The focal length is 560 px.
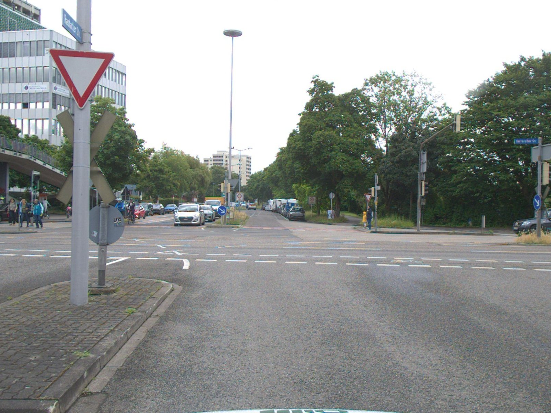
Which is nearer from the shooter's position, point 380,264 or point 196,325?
point 196,325

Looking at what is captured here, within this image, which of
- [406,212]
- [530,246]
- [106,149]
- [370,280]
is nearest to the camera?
[370,280]

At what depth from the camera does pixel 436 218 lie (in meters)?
53.4

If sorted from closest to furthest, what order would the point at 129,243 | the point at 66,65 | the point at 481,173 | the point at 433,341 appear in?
the point at 433,341 → the point at 66,65 → the point at 129,243 → the point at 481,173

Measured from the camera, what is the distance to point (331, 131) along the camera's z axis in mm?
56276

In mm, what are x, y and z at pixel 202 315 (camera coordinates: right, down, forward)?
(-948, 1353, 7229)

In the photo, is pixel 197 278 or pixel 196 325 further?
pixel 197 278

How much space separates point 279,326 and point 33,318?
2.91 metres

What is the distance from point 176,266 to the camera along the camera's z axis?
11851 millimetres

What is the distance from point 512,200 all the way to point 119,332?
48192mm

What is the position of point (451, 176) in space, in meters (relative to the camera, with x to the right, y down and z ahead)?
(16.15, -2.66, 50.88)

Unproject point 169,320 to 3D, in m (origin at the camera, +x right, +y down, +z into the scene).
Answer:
(-1.31, 1.35, 6.90)

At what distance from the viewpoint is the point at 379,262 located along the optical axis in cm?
1297

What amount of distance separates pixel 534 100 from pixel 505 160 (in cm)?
484

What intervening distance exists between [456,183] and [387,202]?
11300 millimetres

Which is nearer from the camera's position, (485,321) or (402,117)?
(485,321)

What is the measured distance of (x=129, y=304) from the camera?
752cm

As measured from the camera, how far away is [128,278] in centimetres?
990

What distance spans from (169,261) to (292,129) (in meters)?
49.0

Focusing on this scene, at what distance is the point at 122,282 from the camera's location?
9.41 m

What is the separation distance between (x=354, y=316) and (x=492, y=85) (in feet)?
146

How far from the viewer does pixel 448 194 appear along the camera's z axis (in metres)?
50.2

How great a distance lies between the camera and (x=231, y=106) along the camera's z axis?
42.9m
